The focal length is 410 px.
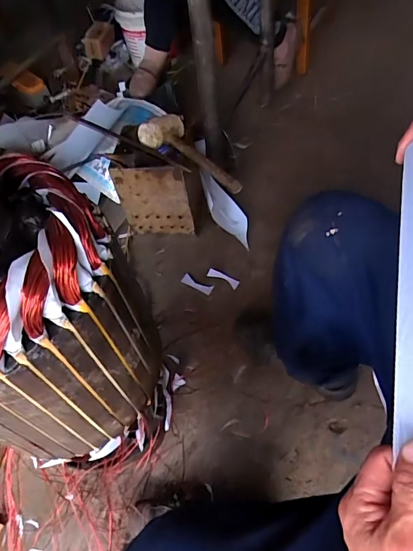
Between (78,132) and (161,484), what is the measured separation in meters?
0.976

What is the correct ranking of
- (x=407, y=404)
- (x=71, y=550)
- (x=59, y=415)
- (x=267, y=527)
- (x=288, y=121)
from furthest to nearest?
(x=288, y=121) → (x=71, y=550) → (x=59, y=415) → (x=267, y=527) → (x=407, y=404)

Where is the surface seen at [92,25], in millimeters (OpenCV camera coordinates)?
(-503, -1102, 1832)

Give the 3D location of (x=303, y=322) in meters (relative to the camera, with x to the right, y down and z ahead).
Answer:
(0.129, 0.062, 0.554)

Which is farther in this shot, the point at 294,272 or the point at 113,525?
the point at 113,525

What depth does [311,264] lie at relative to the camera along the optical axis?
1.589ft

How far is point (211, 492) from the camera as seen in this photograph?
77.2 centimetres

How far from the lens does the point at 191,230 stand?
45.05 inches

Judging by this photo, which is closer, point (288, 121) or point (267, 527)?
point (267, 527)

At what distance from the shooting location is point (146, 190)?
104.3 centimetres

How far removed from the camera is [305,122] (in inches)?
51.83

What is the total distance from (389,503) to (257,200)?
1.238m

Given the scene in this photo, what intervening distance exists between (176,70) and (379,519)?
1.723 m

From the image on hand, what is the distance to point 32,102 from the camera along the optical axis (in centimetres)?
175.2

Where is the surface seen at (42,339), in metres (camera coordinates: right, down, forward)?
(-0.130, 0.051, 0.330)

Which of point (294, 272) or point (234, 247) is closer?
point (294, 272)

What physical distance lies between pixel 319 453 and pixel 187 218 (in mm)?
642

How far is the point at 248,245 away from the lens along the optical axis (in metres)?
1.124

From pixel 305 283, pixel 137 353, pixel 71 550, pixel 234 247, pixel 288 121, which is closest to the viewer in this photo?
pixel 137 353

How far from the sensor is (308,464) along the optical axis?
0.795m

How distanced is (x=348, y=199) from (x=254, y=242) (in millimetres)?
649

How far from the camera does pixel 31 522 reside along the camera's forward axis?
2.570 ft

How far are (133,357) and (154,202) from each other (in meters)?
0.682
